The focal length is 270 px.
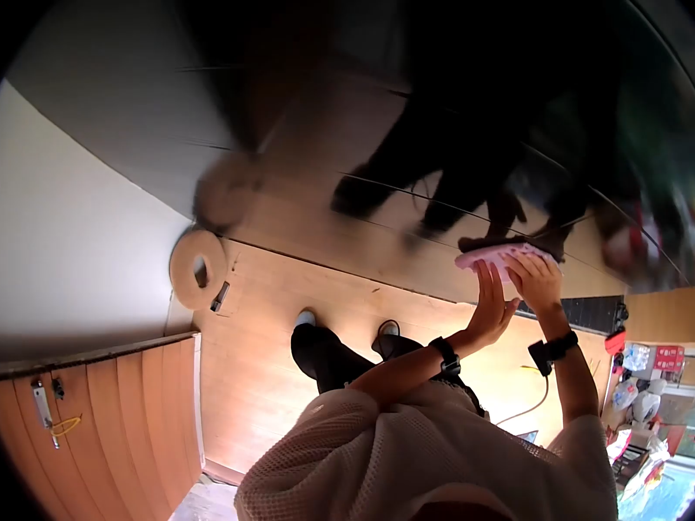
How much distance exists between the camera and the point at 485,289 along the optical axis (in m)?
0.424

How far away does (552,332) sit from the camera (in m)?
0.342

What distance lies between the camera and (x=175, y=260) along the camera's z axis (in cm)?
91.3

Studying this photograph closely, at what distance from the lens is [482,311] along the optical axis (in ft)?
1.400

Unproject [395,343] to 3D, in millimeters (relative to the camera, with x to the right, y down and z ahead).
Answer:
(214, 376, 1158)

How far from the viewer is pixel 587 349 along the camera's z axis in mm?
1321

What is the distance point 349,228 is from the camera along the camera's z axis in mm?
1299

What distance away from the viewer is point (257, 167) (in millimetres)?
1181

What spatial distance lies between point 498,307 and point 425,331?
0.941 m

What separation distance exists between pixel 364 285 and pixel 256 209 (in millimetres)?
638

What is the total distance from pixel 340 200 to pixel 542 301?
0.999 meters

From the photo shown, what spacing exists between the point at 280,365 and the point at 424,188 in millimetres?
1067

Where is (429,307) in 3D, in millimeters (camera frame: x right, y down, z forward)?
(415, 240, 1308)

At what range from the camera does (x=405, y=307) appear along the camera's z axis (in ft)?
4.248

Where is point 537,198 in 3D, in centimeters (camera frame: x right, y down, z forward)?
(149.1, -49.8, 168.0)

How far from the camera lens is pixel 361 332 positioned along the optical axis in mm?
1240
